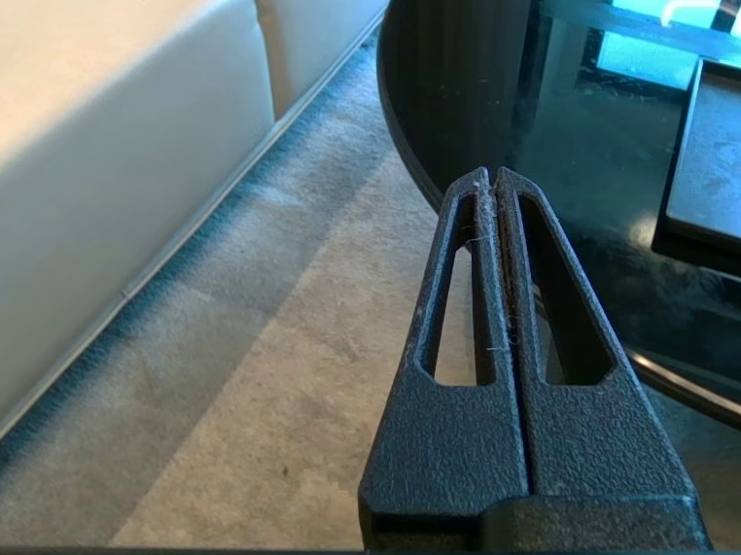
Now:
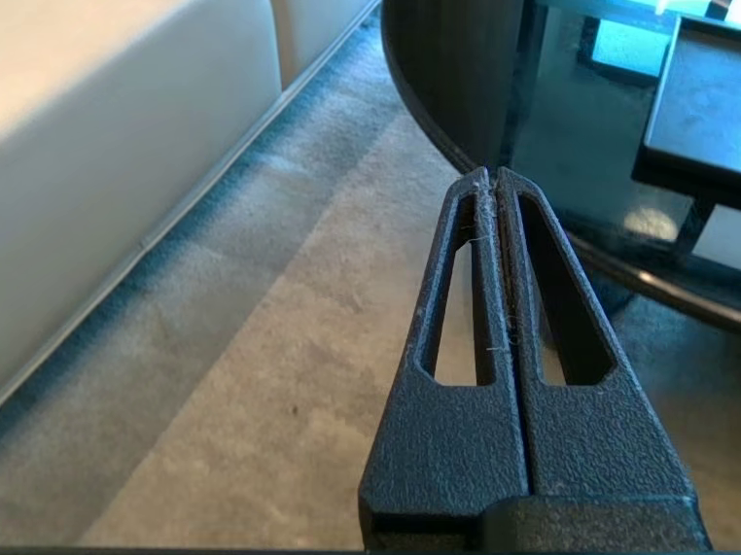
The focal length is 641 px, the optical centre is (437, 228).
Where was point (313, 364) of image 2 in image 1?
[306, 418]
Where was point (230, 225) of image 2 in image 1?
[220, 263]
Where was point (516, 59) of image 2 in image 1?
[523, 108]
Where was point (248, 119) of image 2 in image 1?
[238, 153]
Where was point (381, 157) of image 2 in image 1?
[380, 189]
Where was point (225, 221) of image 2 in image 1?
[214, 258]
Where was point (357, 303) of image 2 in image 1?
[352, 350]
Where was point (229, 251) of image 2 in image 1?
[219, 292]
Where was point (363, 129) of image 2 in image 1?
[361, 158]
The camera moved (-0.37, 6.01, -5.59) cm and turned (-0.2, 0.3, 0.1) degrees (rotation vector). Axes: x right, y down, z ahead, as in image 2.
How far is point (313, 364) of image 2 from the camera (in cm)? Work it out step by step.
Match in image 1: (306, 418)
Lens distortion: small
Without the rotation = (306, 418) rotated by (0.2, -0.3, -0.1) degrees = (303, 416)
Parallax in y = 416 - 364 = 52 px
Pixels from centre = 416 - 228 = 188 px
Depth = (focal length × move down - pixels from centre × move ahead) / parallax = (641 × 6.01 - 188 × (-5.59)) / 52 = (3852.41 - (-1050.92)) / 52 = 4903.33 / 52 = 94.3 cm
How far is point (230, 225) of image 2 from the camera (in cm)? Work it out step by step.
Match in image 1: (220, 263)
Lens distortion: small
Without the rotation = (220, 263) rotated by (0.2, -0.3, -0.1) degrees = (216, 261)
Parallax in y = 261 - 225 = 36 px
Pixels from centre = 261 - 228 = 33 px
Depth = (focal length × move down - pixels from centre × move ahead) / parallax = (641 × 6.01 - 33 × (-5.59)) / 36 = (3852.41 - (-184.47)) / 36 = 4036.88 / 36 = 112.1 cm
